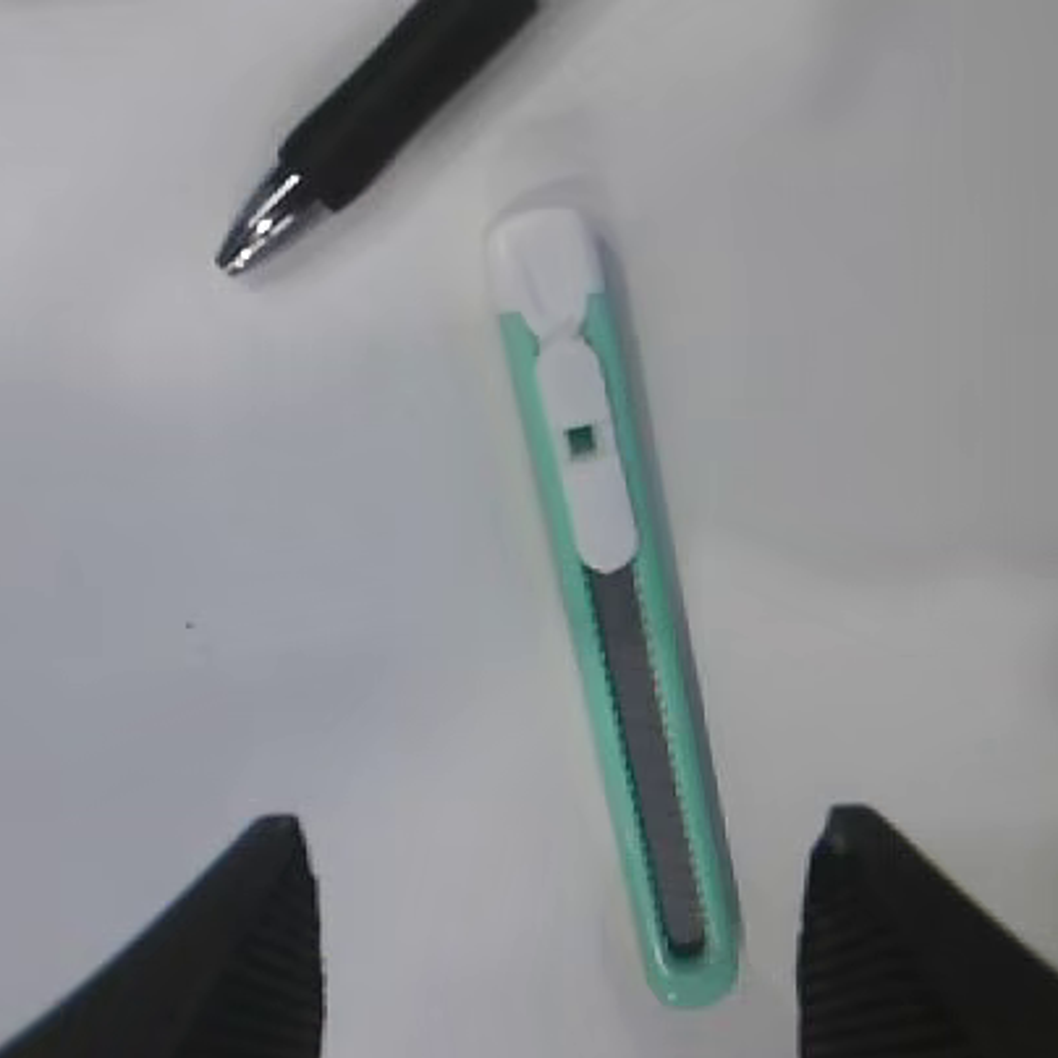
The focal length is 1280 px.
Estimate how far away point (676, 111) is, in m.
0.182
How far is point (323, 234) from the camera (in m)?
0.181
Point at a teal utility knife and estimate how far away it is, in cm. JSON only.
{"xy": [566, 354], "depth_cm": 18.0}
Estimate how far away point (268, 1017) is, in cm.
9.8
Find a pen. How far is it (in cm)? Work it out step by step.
Position in the image: (443, 40)
Endpoints: (335, 91), (397, 151)
Size in the image = sqrt((397 - 335)^2 + (151 - 91)^2) = 86 px
Physical size: about 1.1 cm
Distance = focal length * physical size / size in the image = 1280 * 1.1 / 86 = 16.4 cm
